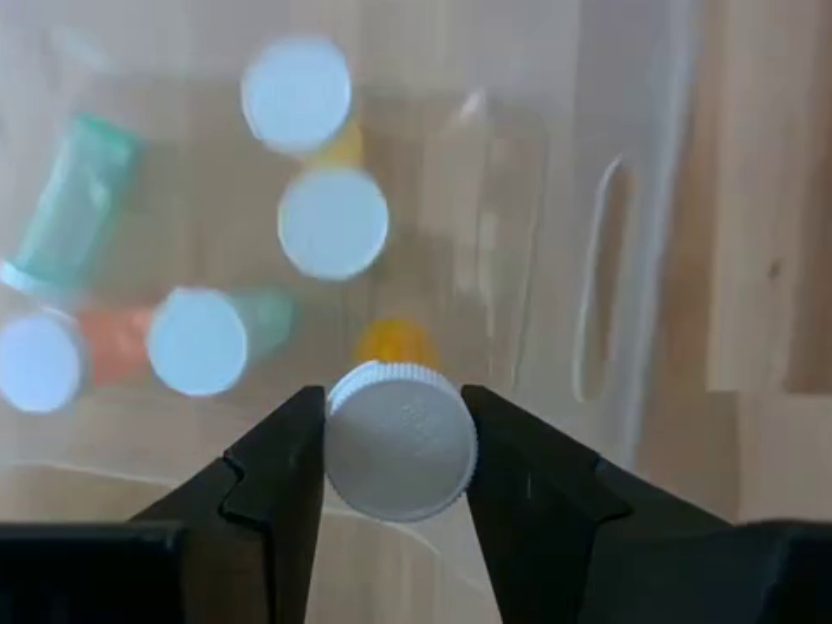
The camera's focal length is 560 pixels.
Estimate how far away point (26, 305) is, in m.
0.217
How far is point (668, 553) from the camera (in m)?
0.048
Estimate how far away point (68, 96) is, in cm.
20.8
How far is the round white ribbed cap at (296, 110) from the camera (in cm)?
13.5
